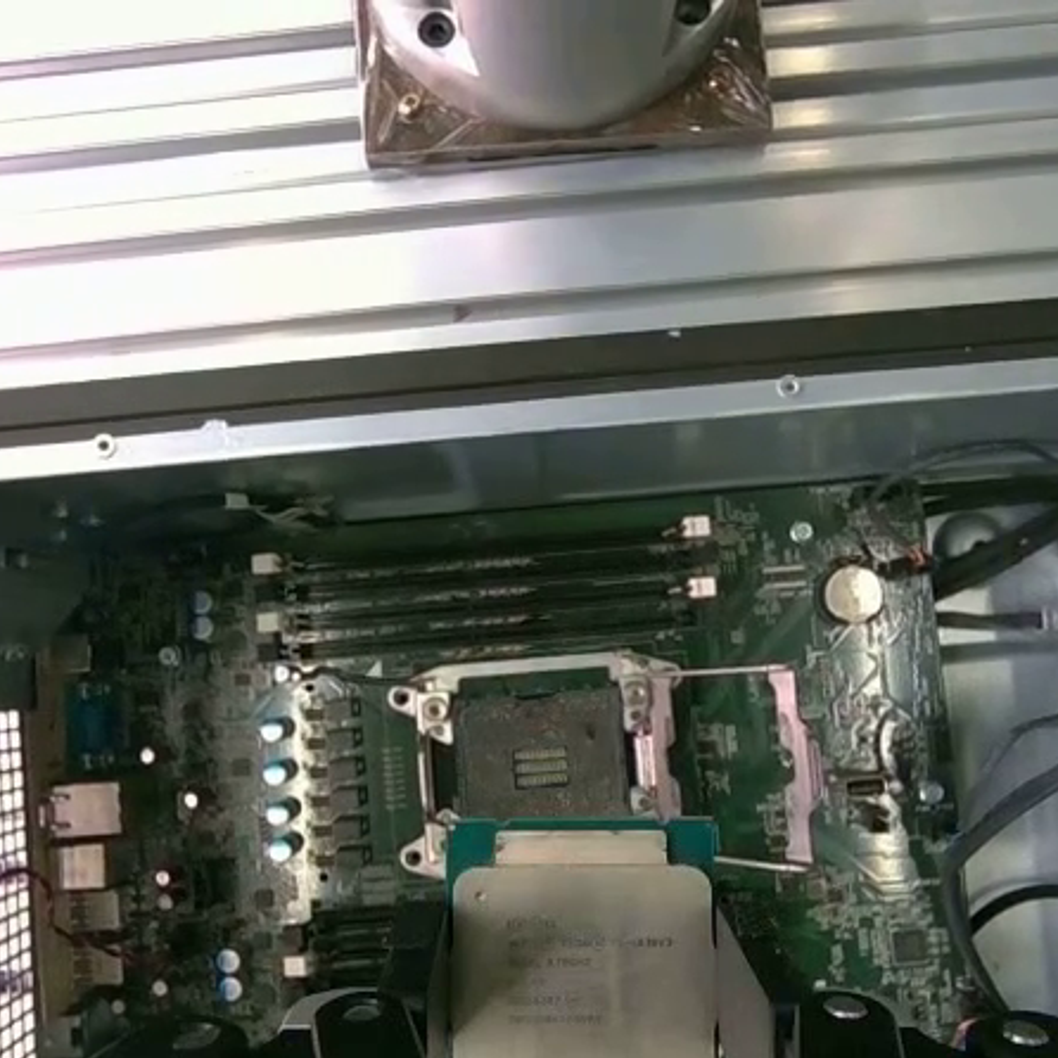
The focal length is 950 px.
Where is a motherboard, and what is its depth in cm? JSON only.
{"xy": [295, 698], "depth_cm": 33.2}
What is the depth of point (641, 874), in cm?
15.6
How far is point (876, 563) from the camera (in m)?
0.331
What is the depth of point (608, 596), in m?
0.331
